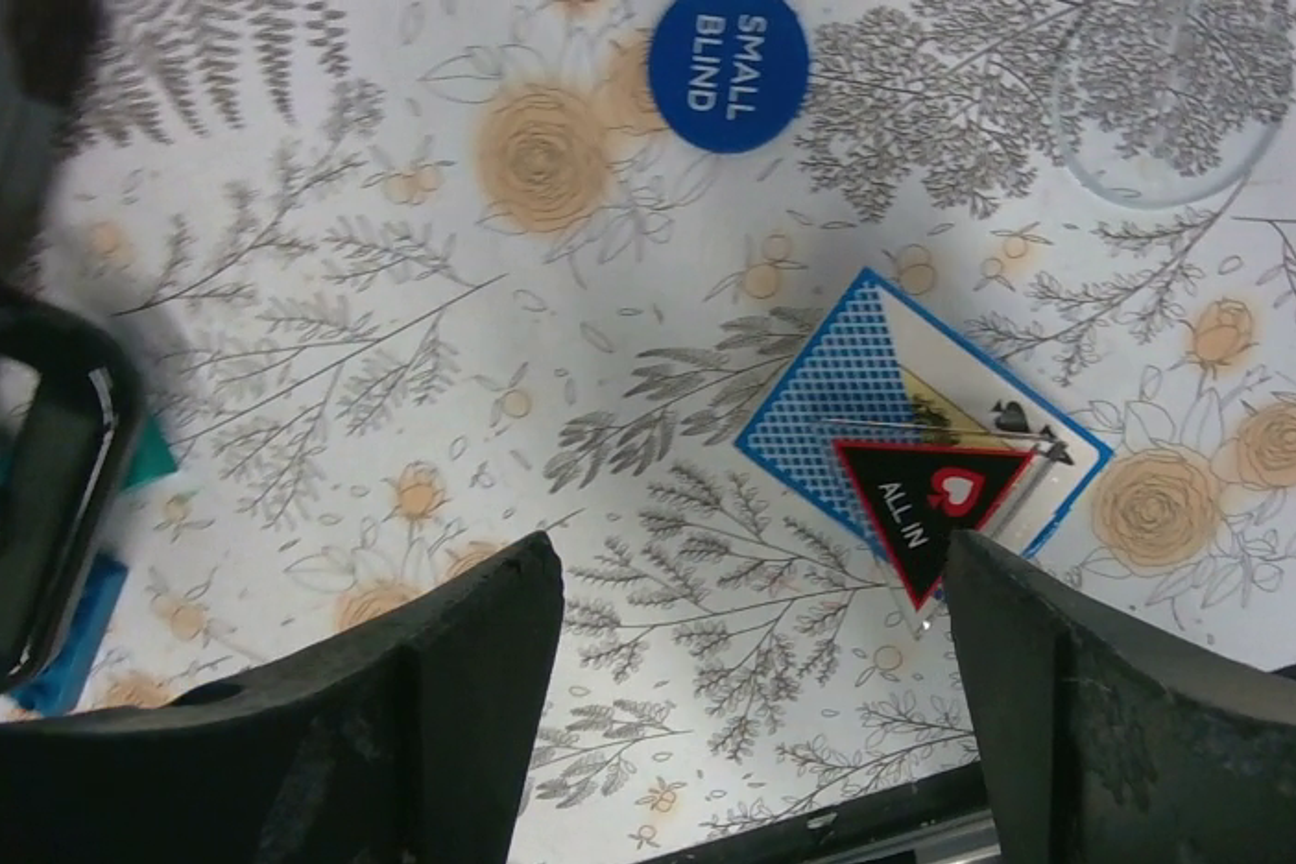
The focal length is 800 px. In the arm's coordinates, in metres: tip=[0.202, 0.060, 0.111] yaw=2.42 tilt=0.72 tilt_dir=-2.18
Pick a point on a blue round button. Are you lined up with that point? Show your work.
Blue round button: at (730, 47)
Going straight down, the gripper lands at: (785, 468)
Error right in the image ≈ -0.018 m
Error up in the image ≈ 0.123 m
Image right, in the arm's axes = (cos(yaw), sin(yaw)) = (cos(2.42), sin(2.42)) = (-0.751, 0.661)
Image up, in the arm's axes = (-sin(yaw), cos(yaw)) = (-0.661, -0.751)
Move = error right × image right + error up × image up = -0.018 × (-0.751, 0.661) + 0.123 × (-0.661, -0.751) = (-0.068, -0.104) m
Goal = tip + move = (0.202, 0.060) + (-0.068, -0.104) = (0.134, -0.044) m
Length of the move = √((-0.068)² + (-0.104)²) = 0.124 m
Lined up (within 0.02 m)? 0.124 ≥ 0.02, so no
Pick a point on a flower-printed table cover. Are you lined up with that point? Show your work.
Flower-printed table cover: at (458, 300)
Going straight down, the gripper lands at: (785, 468)
Error right in the image ≈ -0.107 m
Error up in the image ≈ 0.051 m
Image right, in the arm's axes = (cos(yaw), sin(yaw)) = (cos(2.42), sin(2.42)) = (-0.751, 0.661)
Image up, in the arm's axes = (-sin(yaw), cos(yaw)) = (-0.661, -0.751)
Move = error right × image right + error up × image up = -0.107 × (-0.751, 0.661) + 0.051 × (-0.661, -0.751) = (0.047, -0.109) m
Goal = tip + move = (0.202, 0.060) + (0.047, -0.109) = (0.249, -0.049) m
Length of the move = √(0.047² + (-0.109)²) = 0.119 m
Lined up (within 0.02 m)? 0.119 ≥ 0.02, so no
